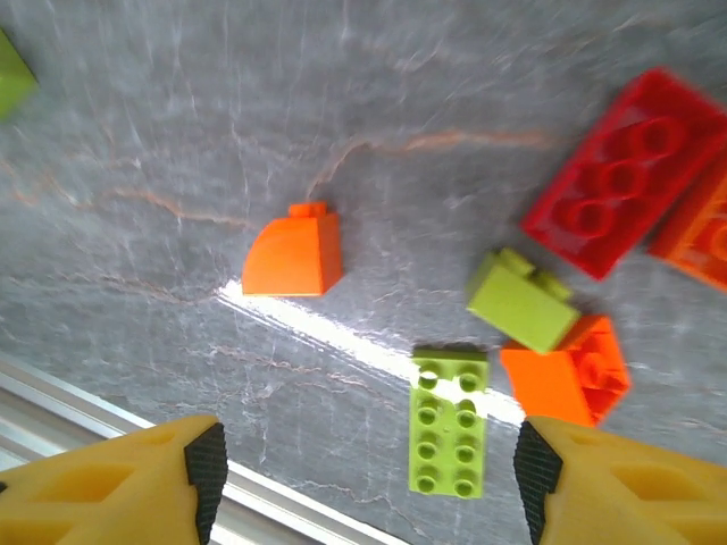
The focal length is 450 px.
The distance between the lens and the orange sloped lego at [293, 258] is 16.1 cm.
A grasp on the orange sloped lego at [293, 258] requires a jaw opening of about 3.6 cm.
